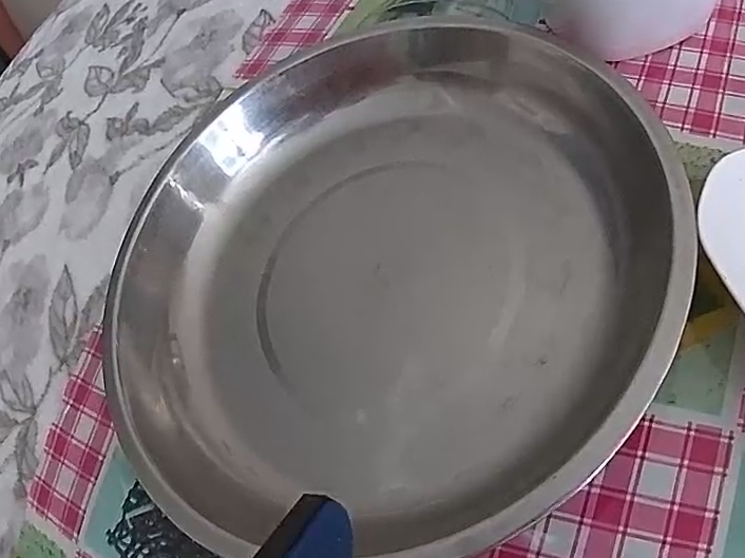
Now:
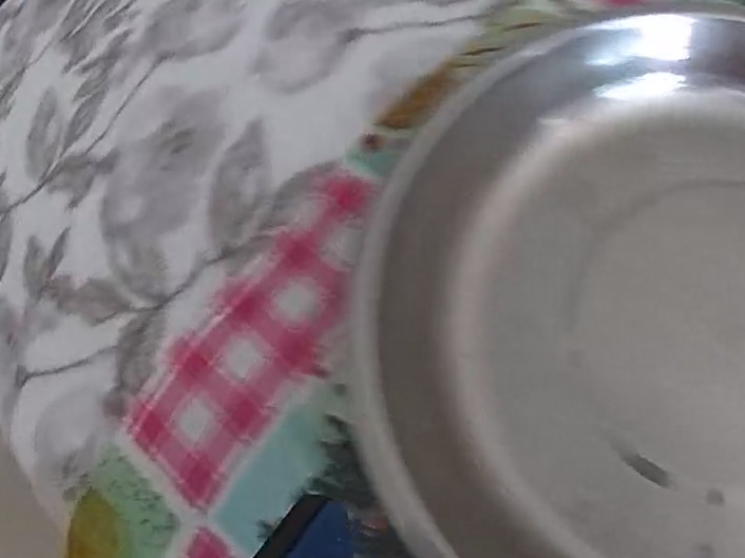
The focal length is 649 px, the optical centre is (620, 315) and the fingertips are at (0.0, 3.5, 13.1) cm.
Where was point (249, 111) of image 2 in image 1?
[61, 260]
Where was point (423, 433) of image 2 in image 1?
[170, 431]
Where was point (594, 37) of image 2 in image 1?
[224, 121]
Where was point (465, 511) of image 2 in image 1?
[207, 482]
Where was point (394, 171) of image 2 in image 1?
[120, 276]
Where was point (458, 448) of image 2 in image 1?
[200, 438]
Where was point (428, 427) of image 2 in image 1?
[175, 427]
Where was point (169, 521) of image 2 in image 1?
[60, 557]
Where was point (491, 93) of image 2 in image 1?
[164, 193]
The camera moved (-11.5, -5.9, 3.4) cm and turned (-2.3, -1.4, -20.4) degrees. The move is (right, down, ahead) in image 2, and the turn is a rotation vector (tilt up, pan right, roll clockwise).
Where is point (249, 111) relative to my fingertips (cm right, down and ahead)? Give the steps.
Match in image 1: (61, 260)
Lens distortion: too large to triangulate
Depth by eye ≈ 22.5 cm
Right of the camera ≈ -15.2 cm
Down from the camera ≈ -8.4 cm
From the fingertips = (right, down, depth) − fingertips = (-15.2, -8.4, 22.5) − (0.0, 3.5, 13.1) = (-15.2, -11.9, 9.4) cm
If I closed now, would that point be between the fingertips? no
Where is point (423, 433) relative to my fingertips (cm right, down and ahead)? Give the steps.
Match in image 1: (170, 431)
Lens distortion: too large to triangulate
Depth by eye ≈ 17.1 cm
Right of the camera ≈ -5.4 cm
Down from the camera ≈ 3.2 cm
From the fingertips = (right, down, depth) − fingertips = (-5.4, 3.2, 17.1) − (0.0, 3.5, 13.1) = (-5.4, -0.3, 4.0) cm
If I closed now, would that point be between the fingertips? no
